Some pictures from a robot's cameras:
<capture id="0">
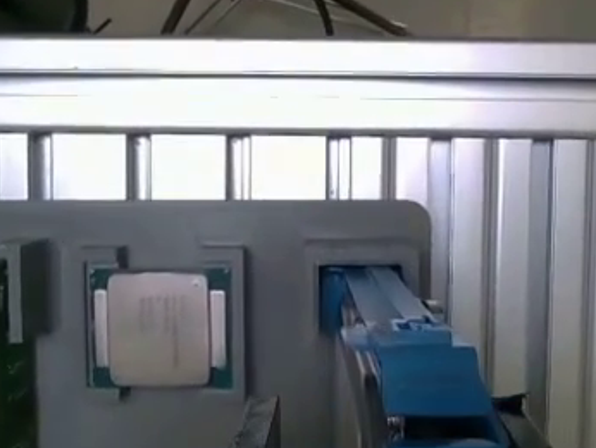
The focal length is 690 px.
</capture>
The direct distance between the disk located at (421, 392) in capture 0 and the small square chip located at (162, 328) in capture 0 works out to 14.7cm.
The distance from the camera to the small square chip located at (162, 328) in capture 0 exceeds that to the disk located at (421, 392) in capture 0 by 12.8cm.
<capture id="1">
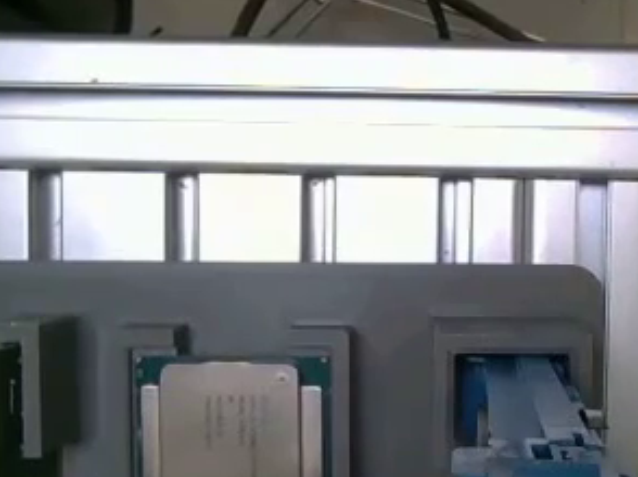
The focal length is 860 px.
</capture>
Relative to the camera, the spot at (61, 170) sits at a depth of 26.7cm.
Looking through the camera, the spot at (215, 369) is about 23.5cm away.
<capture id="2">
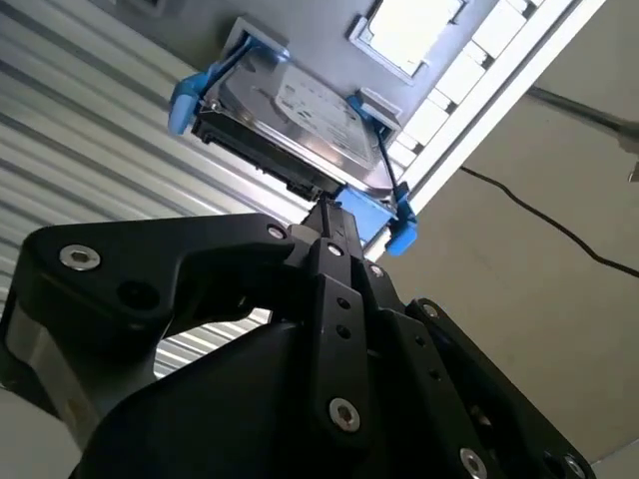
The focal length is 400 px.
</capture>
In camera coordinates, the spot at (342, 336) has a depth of 8.6cm.
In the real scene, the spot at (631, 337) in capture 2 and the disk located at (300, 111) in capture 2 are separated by 208.2cm, point to point.
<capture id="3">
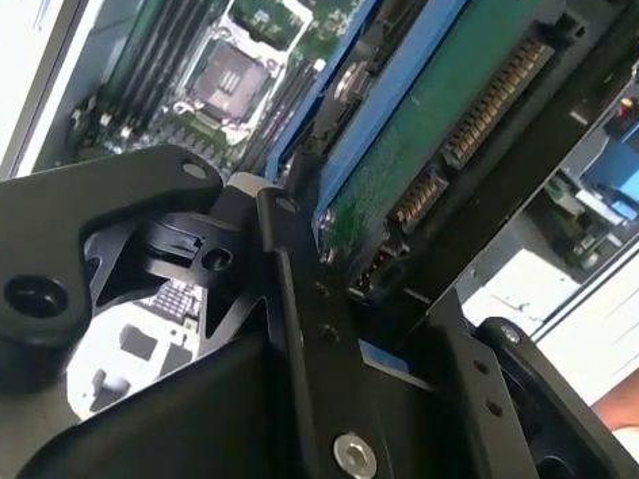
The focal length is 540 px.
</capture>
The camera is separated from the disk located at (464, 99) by 9.6cm.
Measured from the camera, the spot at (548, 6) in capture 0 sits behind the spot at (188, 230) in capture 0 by 80.4cm.
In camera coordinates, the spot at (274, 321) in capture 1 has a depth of 24.4cm.
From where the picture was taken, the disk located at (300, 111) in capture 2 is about 20.4cm away.
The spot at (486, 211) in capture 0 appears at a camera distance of 26.7cm.
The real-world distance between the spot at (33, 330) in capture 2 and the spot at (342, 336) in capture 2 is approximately 5.9cm.
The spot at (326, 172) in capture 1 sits 25.5cm from the camera.
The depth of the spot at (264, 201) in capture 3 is 11.6cm.
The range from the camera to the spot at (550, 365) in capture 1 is 21.1cm.
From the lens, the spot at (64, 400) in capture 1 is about 24.3cm away.
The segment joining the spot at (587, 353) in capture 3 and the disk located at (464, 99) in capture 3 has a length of 43.5cm.
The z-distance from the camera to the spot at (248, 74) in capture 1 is 25.7cm.
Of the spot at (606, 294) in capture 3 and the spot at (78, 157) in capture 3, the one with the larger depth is the spot at (78, 157) in capture 3.
